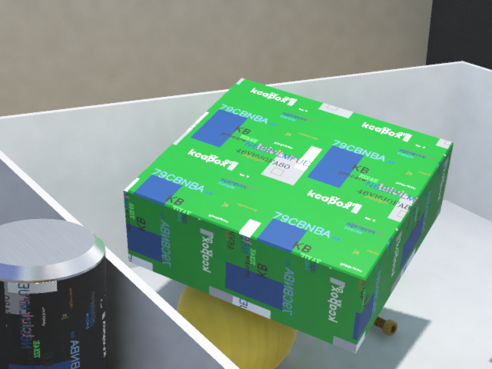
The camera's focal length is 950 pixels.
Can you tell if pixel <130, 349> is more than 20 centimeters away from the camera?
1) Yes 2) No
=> 1
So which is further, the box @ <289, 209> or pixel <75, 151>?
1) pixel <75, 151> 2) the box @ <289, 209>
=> 1
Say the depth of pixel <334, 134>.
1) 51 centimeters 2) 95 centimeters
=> 1
